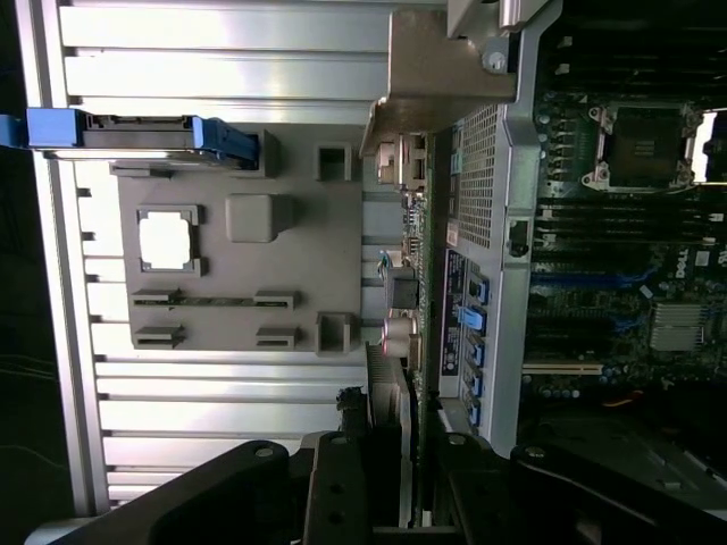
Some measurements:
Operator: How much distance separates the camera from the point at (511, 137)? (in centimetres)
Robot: 23.9 cm.
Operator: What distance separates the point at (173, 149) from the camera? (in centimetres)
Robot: 25.0 cm, roughly.
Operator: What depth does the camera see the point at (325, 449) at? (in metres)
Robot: I'd estimate 0.104 m.
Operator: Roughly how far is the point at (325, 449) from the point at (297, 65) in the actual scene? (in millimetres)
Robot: I get 362 mm.
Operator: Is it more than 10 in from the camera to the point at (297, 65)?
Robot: Yep
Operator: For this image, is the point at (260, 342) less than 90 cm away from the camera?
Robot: Yep
